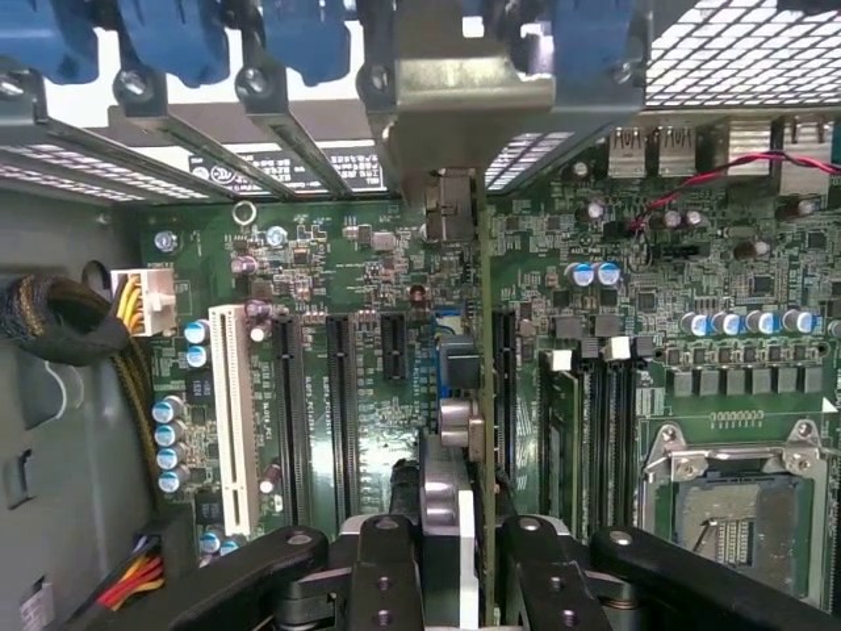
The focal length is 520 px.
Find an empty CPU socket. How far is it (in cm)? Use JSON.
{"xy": [736, 506], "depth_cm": 20.7}
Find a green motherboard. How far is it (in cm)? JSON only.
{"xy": [354, 329], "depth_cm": 19.9}
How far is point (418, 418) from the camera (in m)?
0.203
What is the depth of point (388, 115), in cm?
9.0
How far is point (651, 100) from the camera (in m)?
0.151
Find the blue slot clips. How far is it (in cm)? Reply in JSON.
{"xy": [172, 32], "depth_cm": 7.3}
